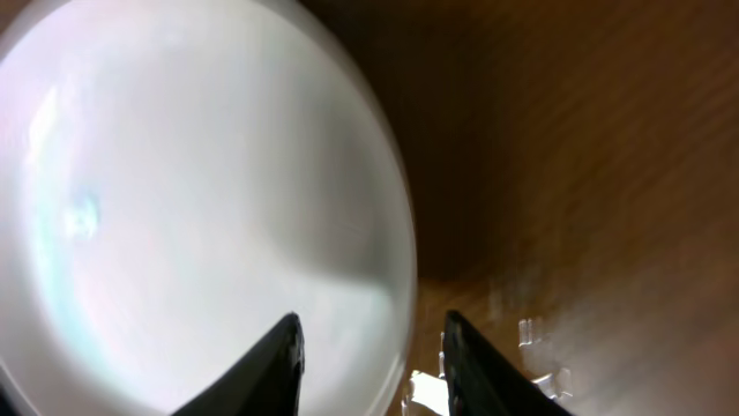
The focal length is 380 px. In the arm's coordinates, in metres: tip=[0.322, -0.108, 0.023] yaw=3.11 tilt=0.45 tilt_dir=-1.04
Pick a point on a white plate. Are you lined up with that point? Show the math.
White plate: pixel (206, 209)
Where the gripper would land: (389, 305)
Error right in the image ~ -0.072 m
Error up in the image ~ 0.030 m
Image right, in the arm's axes = (cos(yaw), sin(yaw)) = (cos(3.11), sin(3.11)) = (-1.000, 0.032)
Image up, in the arm's axes = (-sin(yaw), cos(yaw)) = (-0.032, -1.000)
Move = error right * image right + error up * image up = -0.072 * (-1.000, 0.032) + 0.030 * (-0.032, -1.000) = (0.071, -0.032) m
New position = tip + move = (0.322, -0.108) + (0.071, -0.032) = (0.393, -0.140) m
Length of the move = sqrt(0.071**2 + (-0.032)**2) = 0.078 m
Lined up (within 0.02 m)? 0.078 >= 0.02, so no
